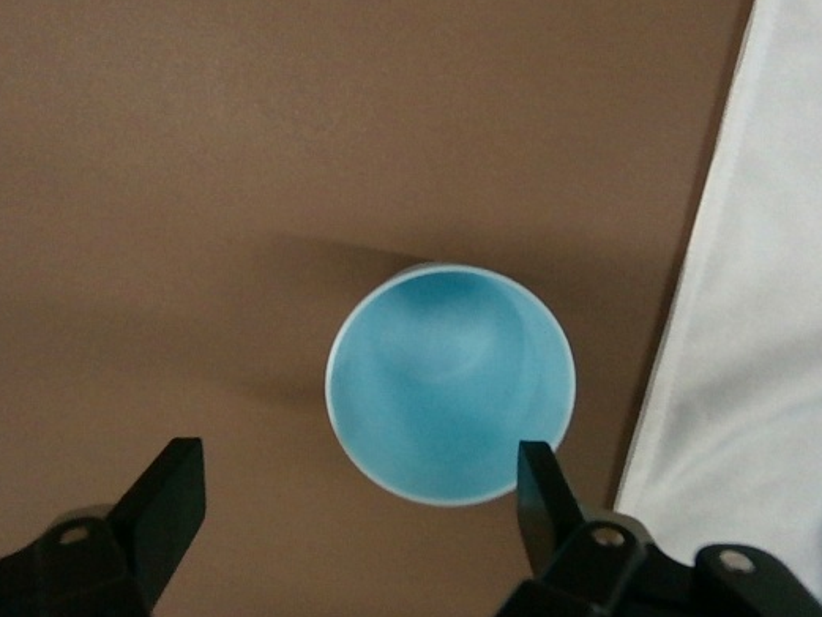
**Verify: TCP axis passes within 17 mm of the cup located at (448,381). Write 1 for yes and 0 for no.**
0

**How much distance separates the camera from the cup located at (448,381)? Answer in a sentence.**
The camera sees the cup located at (448,381) at a depth of 268 mm.

